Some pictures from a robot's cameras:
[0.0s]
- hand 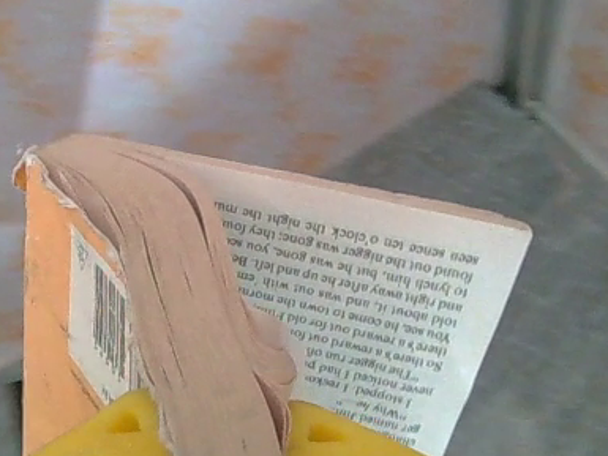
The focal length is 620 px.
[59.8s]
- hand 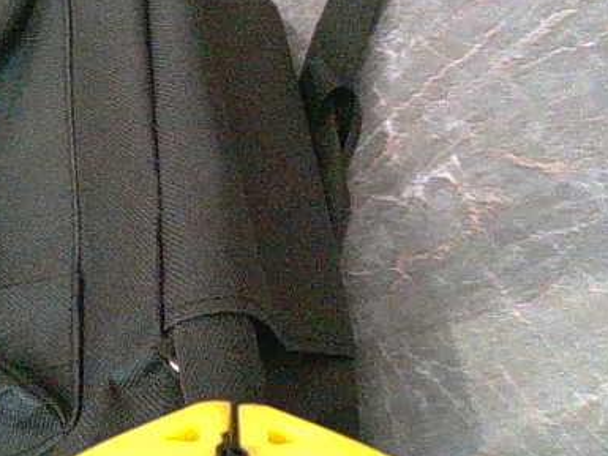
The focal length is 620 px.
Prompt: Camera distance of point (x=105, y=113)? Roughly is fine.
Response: Approx. 0.17 m

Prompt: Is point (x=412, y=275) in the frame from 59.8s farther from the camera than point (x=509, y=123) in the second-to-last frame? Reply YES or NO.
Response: NO

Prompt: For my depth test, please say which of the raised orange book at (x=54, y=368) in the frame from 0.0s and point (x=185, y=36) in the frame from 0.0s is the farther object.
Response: Point (x=185, y=36) in the frame from 0.0s

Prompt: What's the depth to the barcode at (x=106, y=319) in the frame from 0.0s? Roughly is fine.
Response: Approx. 0.11 m

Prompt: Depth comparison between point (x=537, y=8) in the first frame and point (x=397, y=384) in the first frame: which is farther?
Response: Point (x=537, y=8) in the first frame

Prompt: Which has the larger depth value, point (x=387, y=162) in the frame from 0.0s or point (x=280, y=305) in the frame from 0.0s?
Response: Point (x=387, y=162) in the frame from 0.0s

